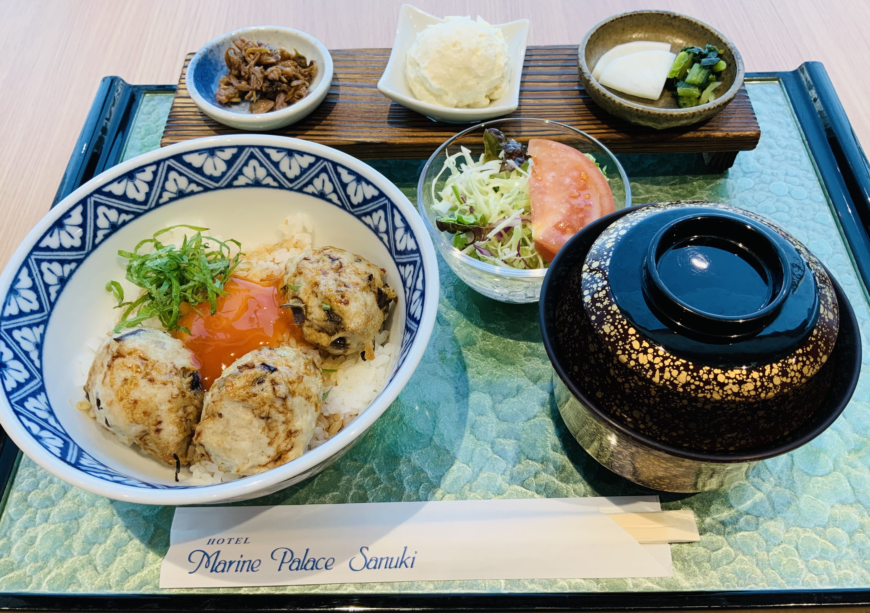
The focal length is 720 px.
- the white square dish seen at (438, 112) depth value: 41.1 cm
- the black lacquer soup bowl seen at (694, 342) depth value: 23.9 cm
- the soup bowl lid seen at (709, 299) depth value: 23.8 cm
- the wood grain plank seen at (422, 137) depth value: 41.7 cm
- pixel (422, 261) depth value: 29.6 cm
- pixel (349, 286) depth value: 30.6 cm
